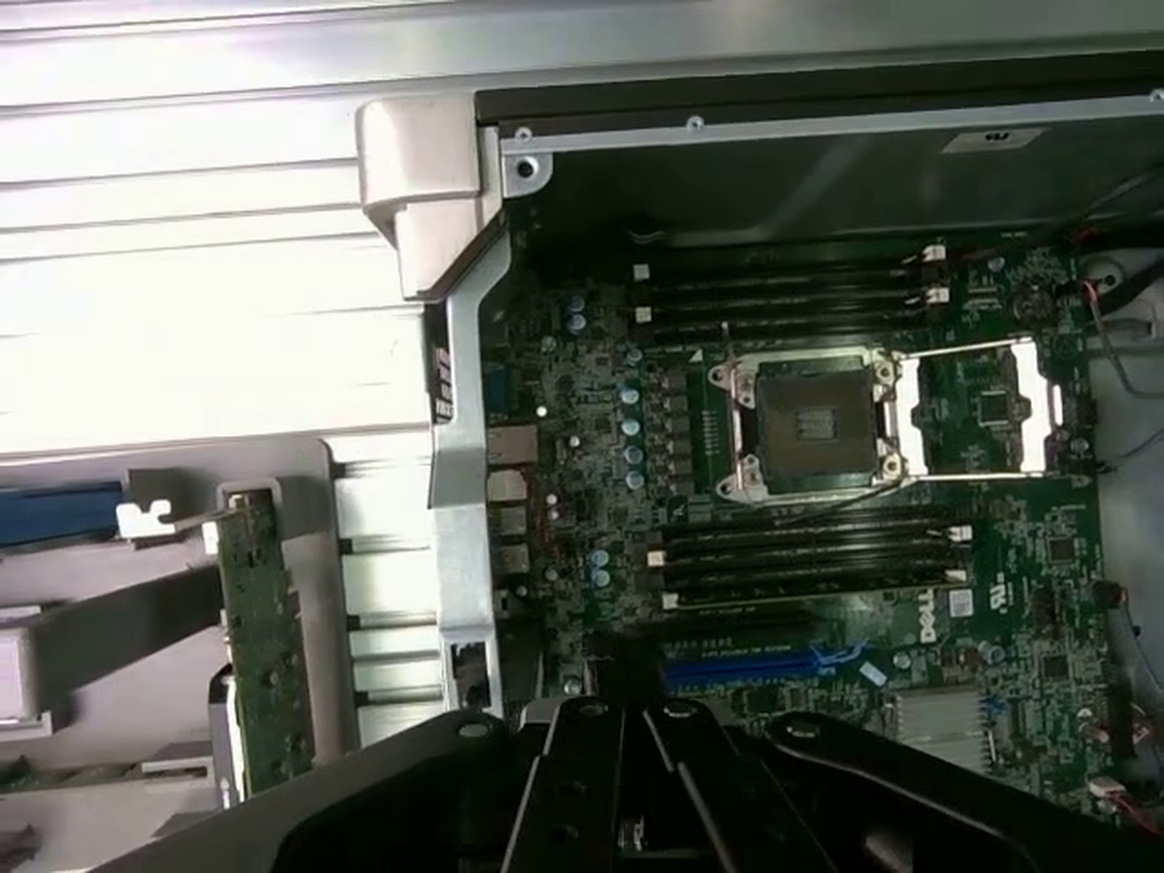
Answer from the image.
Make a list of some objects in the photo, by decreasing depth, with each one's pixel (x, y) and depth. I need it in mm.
- metal CPU socket: [808, 422]; 355 mm
- green circuit board: [606, 439]; 355 mm
- blue plastic part: [497, 391]; 348 mm
- blue plastic part: [812, 662]; 348 mm
- green circuit board: [260, 606]; 312 mm
- blue plastic part: [28, 517]; 273 mm

